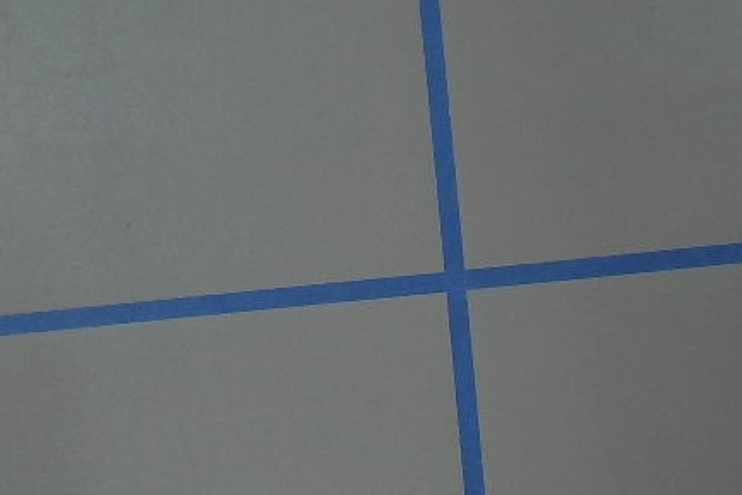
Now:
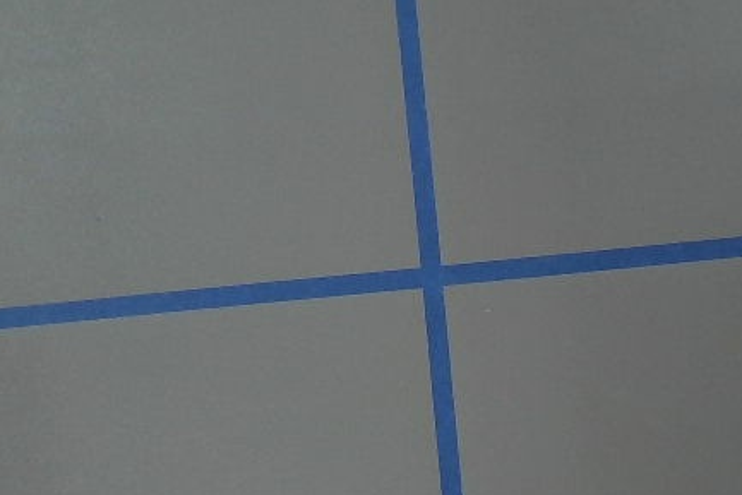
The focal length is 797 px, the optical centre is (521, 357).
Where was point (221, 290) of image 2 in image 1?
[248, 294]
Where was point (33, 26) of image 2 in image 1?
[65, 35]
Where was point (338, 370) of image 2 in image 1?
[363, 374]
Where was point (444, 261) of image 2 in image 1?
[468, 265]
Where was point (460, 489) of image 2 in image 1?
[483, 491]
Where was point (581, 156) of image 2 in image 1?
[604, 160]
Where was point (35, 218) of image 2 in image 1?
[66, 223]
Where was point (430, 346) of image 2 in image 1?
[454, 350]
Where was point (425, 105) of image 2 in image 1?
[449, 110]
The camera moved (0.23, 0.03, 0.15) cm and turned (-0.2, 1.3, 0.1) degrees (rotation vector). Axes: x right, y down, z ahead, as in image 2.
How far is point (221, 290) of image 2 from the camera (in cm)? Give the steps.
In image 1: (248, 294)
Lens distortion: small
Without the rotation = (248, 294) rotated by (0.2, -1.3, -0.1) degrees = (227, 291)
Disparity in x = 227 − 221 = 6 px, too small to triangulate
Depth ≈ 38.4 cm
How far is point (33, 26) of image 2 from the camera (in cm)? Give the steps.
In image 1: (65, 35)
Lens distortion: small
Without the rotation = (65, 35) rotated by (0.2, -1.3, -0.1) degrees = (39, 28)
Disparity in x = 39 − 33 = 6 px, too small to triangulate
Depth ≈ 38.9 cm
